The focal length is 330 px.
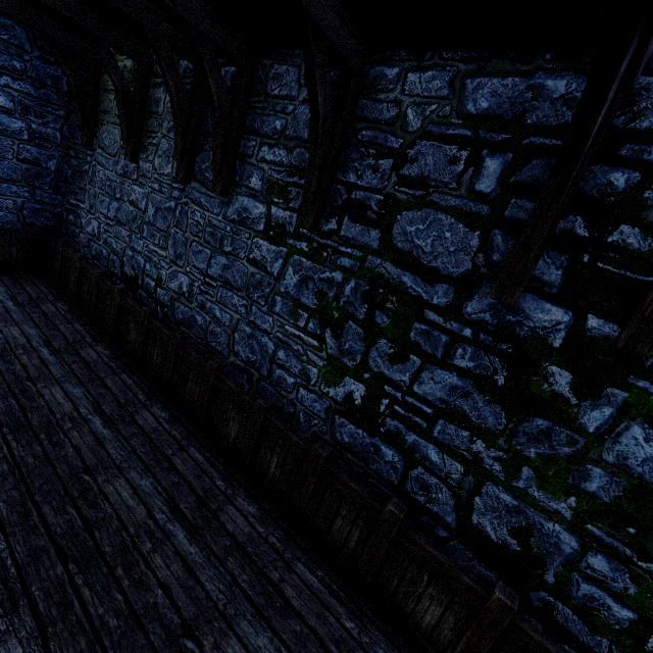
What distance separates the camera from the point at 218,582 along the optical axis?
3.01 metres

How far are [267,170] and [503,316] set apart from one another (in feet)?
10.8

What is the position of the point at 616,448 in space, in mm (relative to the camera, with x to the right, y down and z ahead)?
(2153, 904, 2422)

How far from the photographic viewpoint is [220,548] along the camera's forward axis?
330cm

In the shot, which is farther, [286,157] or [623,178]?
[286,157]

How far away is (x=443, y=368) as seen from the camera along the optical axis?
3102 millimetres

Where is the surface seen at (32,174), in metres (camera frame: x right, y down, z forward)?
(-6.49, -3.34, 7.20)

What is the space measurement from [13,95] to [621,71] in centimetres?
971

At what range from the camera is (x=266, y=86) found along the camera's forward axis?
414cm

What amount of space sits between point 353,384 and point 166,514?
2403 millimetres

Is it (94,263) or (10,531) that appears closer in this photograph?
(10,531)

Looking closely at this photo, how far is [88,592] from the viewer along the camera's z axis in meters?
2.64

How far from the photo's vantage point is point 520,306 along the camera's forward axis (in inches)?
107

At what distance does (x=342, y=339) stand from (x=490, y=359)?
1.52 meters

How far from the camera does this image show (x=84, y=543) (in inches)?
116

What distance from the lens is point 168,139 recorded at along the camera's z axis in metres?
5.39

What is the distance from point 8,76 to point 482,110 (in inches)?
349

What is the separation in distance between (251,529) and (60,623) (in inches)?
64.8

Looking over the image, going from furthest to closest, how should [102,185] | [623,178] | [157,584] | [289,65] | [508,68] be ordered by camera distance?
1. [102,185]
2. [289,65]
3. [157,584]
4. [508,68]
5. [623,178]

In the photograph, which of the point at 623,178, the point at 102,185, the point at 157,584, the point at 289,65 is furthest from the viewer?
the point at 102,185

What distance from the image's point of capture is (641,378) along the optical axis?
2.33 m

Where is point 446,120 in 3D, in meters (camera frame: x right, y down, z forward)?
(1.09, -1.86, 2.96)

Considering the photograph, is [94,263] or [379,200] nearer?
[379,200]
